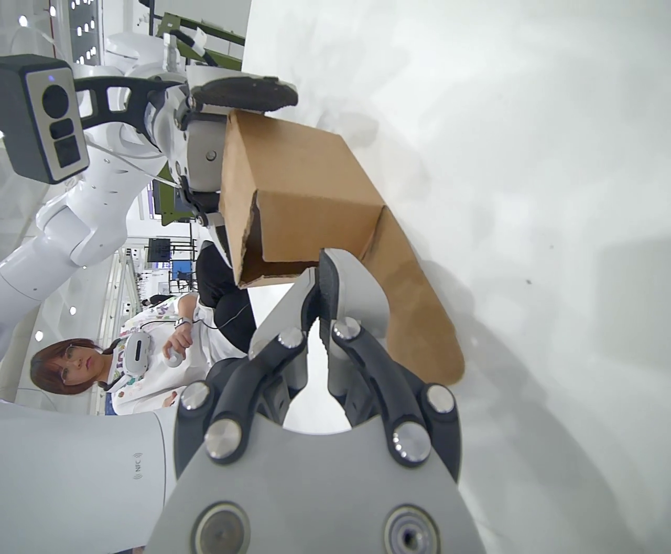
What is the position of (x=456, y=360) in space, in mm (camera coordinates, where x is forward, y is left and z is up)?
(110, -55, -42)

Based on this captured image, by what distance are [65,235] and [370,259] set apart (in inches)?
18.86

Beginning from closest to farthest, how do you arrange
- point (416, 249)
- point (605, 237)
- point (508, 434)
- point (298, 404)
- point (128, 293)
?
point (605, 237), point (508, 434), point (416, 249), point (298, 404), point (128, 293)

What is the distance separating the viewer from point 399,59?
13.3 cm

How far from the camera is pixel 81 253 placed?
36.4 centimetres

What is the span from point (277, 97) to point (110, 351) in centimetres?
120.4

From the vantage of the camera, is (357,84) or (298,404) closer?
(357,84)

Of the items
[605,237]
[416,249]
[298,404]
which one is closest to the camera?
[605,237]

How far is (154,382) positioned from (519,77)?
1136 mm

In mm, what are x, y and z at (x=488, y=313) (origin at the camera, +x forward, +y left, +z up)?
(101, -63, -20)

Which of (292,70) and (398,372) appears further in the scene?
(292,70)

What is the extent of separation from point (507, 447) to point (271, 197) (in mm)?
145

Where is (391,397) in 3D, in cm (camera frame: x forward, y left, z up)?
(6.5, -1.5, -3.5)

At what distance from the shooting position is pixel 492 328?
100 mm

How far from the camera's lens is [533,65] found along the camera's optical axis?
81mm

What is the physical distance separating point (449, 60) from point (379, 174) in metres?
0.064

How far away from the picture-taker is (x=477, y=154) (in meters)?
0.102

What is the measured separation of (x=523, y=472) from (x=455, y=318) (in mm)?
65

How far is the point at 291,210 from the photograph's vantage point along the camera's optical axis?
12.0 centimetres

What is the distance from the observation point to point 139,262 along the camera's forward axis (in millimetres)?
5477

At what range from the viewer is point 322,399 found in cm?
24.3

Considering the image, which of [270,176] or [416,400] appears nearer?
[416,400]

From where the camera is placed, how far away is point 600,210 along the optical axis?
0.070 metres
